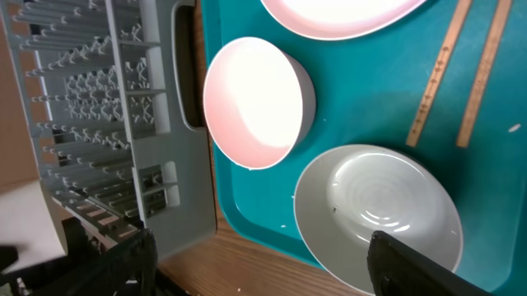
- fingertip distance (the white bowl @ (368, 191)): 0.17 m.
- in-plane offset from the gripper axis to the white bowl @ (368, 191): 0.09 m right and 0.06 m down.
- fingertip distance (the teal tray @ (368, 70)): 0.18 m.
